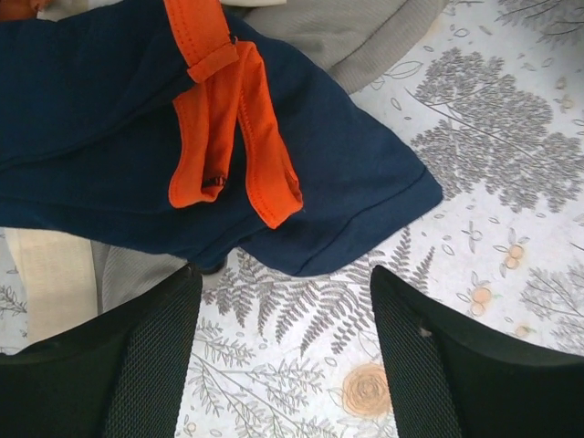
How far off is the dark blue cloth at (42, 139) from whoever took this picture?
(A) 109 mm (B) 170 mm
(B)
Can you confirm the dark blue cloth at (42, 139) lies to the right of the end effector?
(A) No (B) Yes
(A)
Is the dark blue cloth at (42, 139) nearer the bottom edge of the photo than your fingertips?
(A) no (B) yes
(A)
